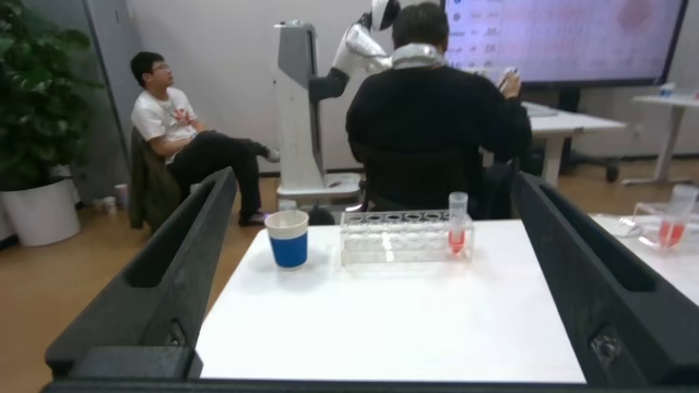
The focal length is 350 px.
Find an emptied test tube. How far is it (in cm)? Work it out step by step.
Pixel: (457, 198)
Opposite edges: (457, 253), (459, 192)
Span in pixels = √((459 − 457)² + (253 − 192)²) = 61 px
Actual span ≈ 11.4 cm
Depth = focal length × actual span ÷ span in pixels = 350 × 11.4 ÷ 61 = 65.4 cm
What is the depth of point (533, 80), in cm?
302.8
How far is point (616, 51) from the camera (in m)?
2.90
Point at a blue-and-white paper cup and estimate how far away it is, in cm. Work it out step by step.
Pixel: (287, 223)
Opposite edges: (287, 211), (287, 268)
Span in pixels = 268 − 211 = 57 px
Actual span ≈ 10.6 cm
Depth = focal length × actual span ÷ span in pixels = 350 × 10.6 ÷ 57 = 65.1 cm
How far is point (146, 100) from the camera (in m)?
2.25
